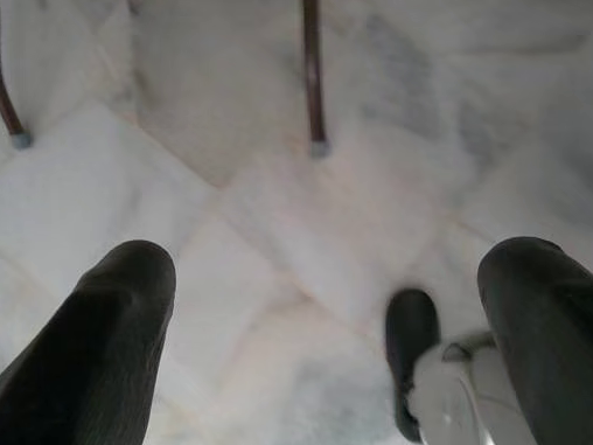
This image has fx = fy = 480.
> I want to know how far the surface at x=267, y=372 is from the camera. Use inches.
Around 24.6 inches
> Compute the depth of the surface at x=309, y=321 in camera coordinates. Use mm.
Around 623 millimetres
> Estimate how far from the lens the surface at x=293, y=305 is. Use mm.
Around 628 millimetres
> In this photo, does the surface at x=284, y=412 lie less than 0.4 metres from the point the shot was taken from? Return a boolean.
False
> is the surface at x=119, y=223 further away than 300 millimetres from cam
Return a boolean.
True
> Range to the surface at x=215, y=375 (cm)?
Around 63.5 centimetres
